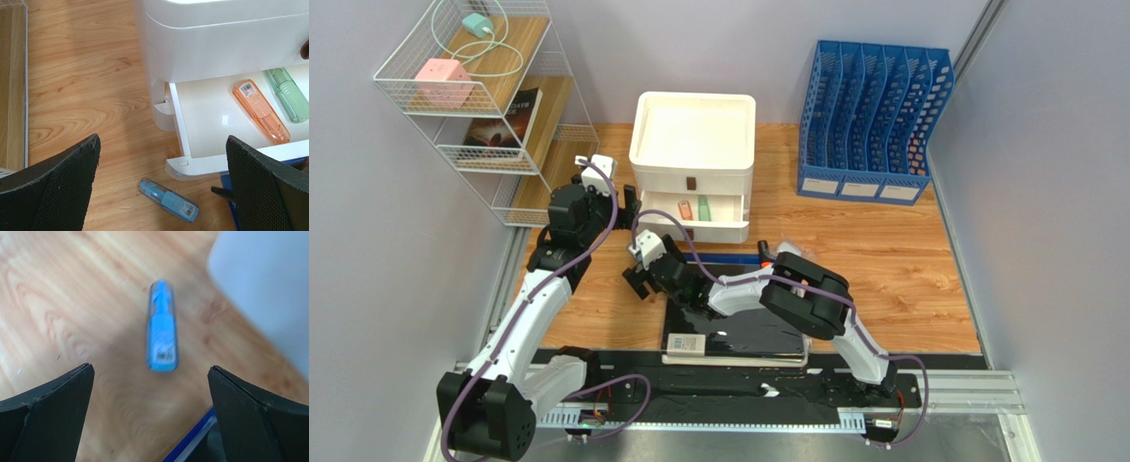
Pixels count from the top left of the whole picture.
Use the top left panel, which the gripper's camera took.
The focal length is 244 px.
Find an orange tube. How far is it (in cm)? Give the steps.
Location: (261, 111)
Endpoints: (253, 120), (271, 106)
Apparent size = √((271 - 253)² + (120 - 106)²) = 23 px
Actual size ≈ 2.6 cm
Distance from the camera = focal length × actual size / apparent size = 244 × 2.6 / 23 = 27.6 cm
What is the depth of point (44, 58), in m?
0.405
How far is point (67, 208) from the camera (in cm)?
9.9
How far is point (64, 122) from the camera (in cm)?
36.6
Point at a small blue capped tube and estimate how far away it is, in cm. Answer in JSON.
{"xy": [168, 201], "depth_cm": 31.6}
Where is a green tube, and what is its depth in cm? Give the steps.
Location: (289, 94)
Endpoints: (278, 99), (299, 88)
Apparent size = √((299 - 278)² + (99 - 88)²) = 24 px
Actual size ≈ 2.6 cm
Distance from the camera = focal length × actual size / apparent size = 244 × 2.6 / 24 = 26.4 cm
